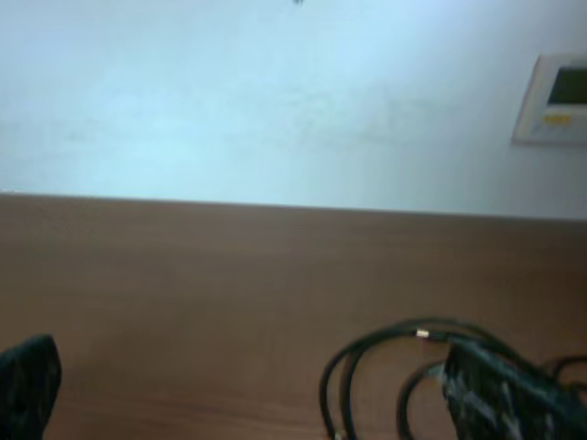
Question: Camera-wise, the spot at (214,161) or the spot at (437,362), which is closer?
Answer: the spot at (437,362)

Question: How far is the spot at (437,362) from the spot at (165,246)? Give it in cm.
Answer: about 40.0 cm

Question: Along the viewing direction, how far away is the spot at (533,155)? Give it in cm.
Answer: about 67.1 cm

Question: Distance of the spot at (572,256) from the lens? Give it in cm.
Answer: about 62.8 cm

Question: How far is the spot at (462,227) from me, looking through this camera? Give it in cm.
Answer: about 68.6 cm

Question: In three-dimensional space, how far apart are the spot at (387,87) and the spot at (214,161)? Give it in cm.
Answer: about 30.7 cm

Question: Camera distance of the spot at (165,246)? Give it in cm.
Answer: about 59.8 cm

